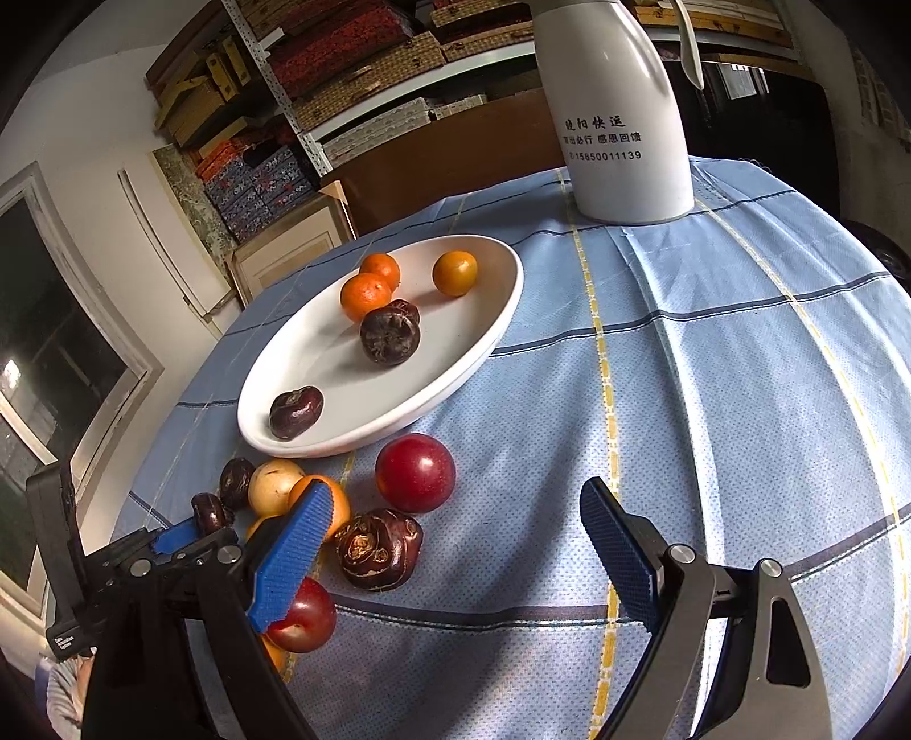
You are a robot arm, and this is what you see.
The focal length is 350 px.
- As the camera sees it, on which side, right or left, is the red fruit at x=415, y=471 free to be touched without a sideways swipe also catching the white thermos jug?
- Left
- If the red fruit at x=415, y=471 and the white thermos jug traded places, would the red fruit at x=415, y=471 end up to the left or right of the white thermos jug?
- Right
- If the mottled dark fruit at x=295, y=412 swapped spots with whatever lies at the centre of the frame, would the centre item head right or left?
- Left
